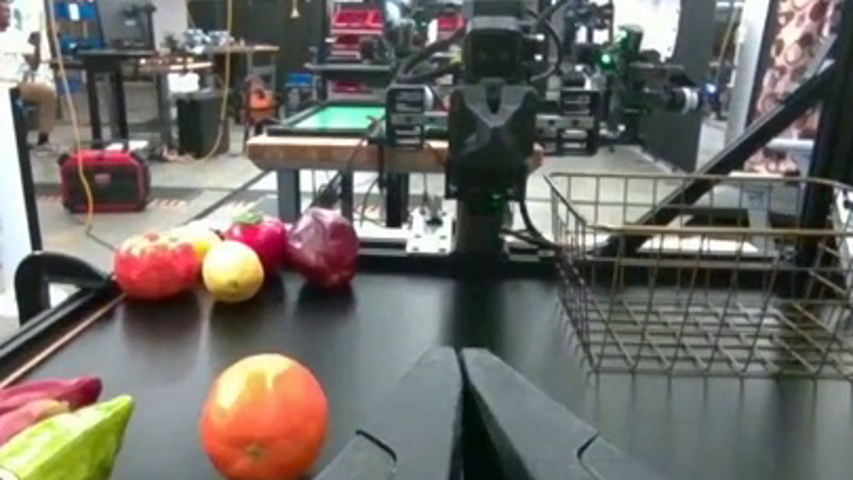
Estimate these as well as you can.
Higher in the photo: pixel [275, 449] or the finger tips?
the finger tips
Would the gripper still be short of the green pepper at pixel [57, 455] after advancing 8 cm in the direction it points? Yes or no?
yes
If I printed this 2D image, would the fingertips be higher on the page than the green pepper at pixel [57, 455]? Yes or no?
yes
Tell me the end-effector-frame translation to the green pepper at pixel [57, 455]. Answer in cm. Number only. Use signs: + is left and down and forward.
[18.7, 15.4, 19.5]
